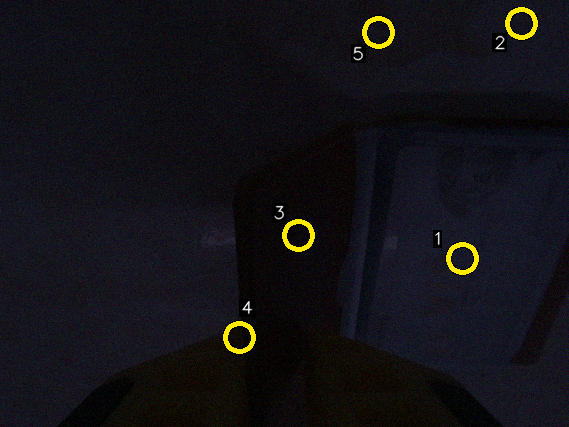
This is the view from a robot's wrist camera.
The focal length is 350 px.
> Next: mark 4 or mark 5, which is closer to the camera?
mark 4
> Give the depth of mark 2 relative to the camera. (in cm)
approximately 10 centimetres
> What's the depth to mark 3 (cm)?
approximately 8 centimetres
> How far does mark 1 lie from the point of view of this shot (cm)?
approximately 12 centimetres
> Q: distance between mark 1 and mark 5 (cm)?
approximately 8 centimetres
